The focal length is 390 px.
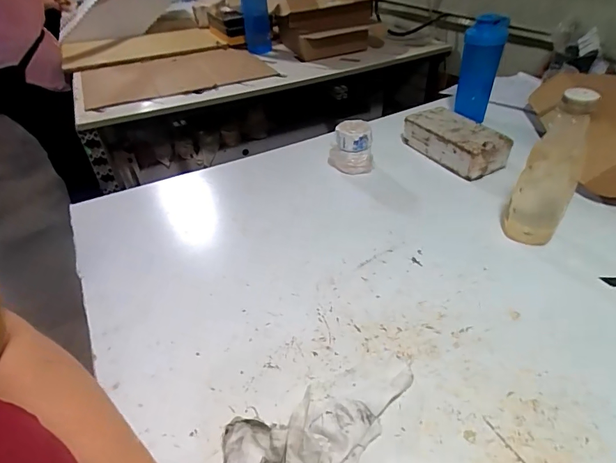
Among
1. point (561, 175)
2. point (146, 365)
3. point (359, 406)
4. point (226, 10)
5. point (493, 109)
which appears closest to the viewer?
point (359, 406)

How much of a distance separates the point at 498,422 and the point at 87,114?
4.543ft

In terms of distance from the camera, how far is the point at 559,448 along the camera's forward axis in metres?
0.38

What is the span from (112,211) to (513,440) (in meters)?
0.73

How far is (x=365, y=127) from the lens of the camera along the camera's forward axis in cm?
76.6

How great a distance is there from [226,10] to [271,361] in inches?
87.68

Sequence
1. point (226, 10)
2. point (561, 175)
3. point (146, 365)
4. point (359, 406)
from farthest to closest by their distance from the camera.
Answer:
1. point (226, 10)
2. point (561, 175)
3. point (146, 365)
4. point (359, 406)

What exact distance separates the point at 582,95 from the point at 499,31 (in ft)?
1.32

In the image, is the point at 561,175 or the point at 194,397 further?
the point at 561,175

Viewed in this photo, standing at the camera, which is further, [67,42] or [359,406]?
[67,42]

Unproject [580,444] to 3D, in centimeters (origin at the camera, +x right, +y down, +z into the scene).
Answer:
(26.7, 20.8, 38.2)

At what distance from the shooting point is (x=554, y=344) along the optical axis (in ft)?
1.55

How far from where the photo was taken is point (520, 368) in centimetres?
44.4

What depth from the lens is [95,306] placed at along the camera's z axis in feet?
1.82

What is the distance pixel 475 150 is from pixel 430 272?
28.3cm

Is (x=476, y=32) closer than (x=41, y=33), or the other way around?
(x=476, y=32)

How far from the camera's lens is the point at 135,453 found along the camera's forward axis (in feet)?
0.94

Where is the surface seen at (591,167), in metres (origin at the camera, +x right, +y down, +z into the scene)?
(0.482, -0.110, 0.665)

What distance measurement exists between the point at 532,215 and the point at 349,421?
42.2cm

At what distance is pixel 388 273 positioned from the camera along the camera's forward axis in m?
0.57

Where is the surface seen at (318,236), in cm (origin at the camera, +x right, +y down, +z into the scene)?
(1.9, 0.8, 67.4)

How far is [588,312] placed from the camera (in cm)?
50.4

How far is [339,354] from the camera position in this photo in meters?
0.47
